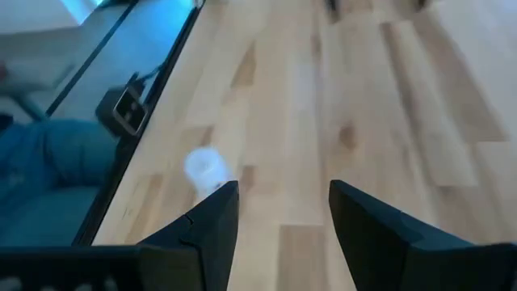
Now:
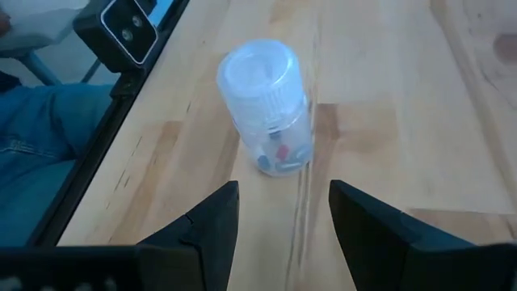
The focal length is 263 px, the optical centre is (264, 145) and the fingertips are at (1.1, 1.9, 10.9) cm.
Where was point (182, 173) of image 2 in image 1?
[164, 207]
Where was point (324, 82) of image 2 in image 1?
[247, 151]
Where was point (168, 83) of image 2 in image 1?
[153, 146]
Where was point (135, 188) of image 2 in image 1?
[135, 216]
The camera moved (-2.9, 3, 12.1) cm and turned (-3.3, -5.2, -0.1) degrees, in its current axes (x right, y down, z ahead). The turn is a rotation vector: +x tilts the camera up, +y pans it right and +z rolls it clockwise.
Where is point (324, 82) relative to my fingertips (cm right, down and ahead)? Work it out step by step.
Same point in image 1: (247, 151)
Lens distortion: small
Without the rotation = (247, 151) rotated by (3.3, 5.2, 0.1) degrees = (271, 136)
Parallax in y = 136 − 82 = 54 px
Pixels from centre = 136 − 145 = -9 px
Depth = (focal length × move down − pixels from centre × move ahead) ÷ parallax = (263 × 3 − (-9) × 12.1) ÷ 54 = (789 − (-108.9)) ÷ 54 = 897.9 ÷ 54 = 16.6 cm
Right of the camera = (x − centre x) × depth ÷ focal length = (324 − 264) × 16.6 ÷ 263 = 3.8 cm
Down from the camera = (y − centre y) × depth ÷ focal length = (82 − 145) × 16.6 ÷ 263 = -4.0 cm
Offset = (right, down, depth) − fingertips = (3.8, -4.0, 16.6) − (1.1, 1.9, 10.9) = (2.7, -5.9, 5.7) cm
If I closed now, would that point be between the fingertips? no
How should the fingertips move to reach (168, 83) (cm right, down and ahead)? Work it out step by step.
Same point in image 1: (153, 146)
Lens distortion: small
Without the rotation = (153, 146) rotated by (3.3, 5.2, 0.1) degrees = (180, 131)
Parallax in y = 131 − 83 = 48 px
Pixels from centre = 131 − 145 = -14 px
Depth = (focal length × move down − pixels from centre × move ahead) ÷ parallax = (263 × 3 − (-14) × 12.1) ÷ 48 = (789 − (-169.4)) ÷ 48 = 958.4 ÷ 48 = 20.0 cm
Right of the camera = (x − centre x) × depth ÷ focal length = (168 − 264) × 20.0 ÷ 263 = -7.3 cm
Down from the camera = (y − centre y) × depth ÷ focal length = (83 − 145) × 20.0 ÷ 263 = -4.7 cm
Offset = (right, down, depth) − fingertips = (-7.3, -4.7, 20.0) − (1.1, 1.9, 10.9) = (-8.4, -6.6, 9.1) cm
If I closed now, would that point be between the fingertips? no
